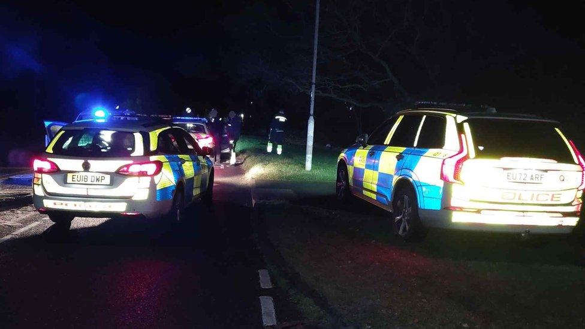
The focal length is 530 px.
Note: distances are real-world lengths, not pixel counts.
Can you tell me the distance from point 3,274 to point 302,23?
1543cm

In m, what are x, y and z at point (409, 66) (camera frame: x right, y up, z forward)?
(4.31, 3.61, 19.48)

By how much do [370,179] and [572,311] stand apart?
13.5 feet

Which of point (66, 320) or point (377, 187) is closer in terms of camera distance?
point (66, 320)

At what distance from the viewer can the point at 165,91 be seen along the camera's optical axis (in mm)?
56906

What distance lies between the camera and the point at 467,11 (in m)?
17.4

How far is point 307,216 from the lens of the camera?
346 inches

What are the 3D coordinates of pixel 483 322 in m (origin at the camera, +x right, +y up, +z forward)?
(1.55, -1.28, 4.28)

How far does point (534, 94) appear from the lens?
1761 centimetres

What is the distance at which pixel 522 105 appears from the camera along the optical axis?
57.8 ft

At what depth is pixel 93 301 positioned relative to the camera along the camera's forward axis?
4816 millimetres

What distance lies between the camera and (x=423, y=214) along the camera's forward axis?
6.44 meters

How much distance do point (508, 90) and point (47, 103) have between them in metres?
35.7

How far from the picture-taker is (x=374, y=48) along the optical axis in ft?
61.8

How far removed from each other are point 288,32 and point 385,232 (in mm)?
13428

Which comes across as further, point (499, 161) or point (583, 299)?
point (499, 161)

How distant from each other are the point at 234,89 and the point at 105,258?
4769 cm

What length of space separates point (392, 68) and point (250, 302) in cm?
1595

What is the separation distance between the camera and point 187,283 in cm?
540

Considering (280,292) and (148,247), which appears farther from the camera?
(148,247)

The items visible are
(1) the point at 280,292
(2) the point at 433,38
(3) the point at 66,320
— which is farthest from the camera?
(2) the point at 433,38

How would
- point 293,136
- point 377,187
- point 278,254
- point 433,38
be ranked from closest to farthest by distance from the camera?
point 278,254
point 377,187
point 433,38
point 293,136

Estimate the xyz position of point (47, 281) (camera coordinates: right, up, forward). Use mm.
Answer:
(-2468, -1181, 5305)
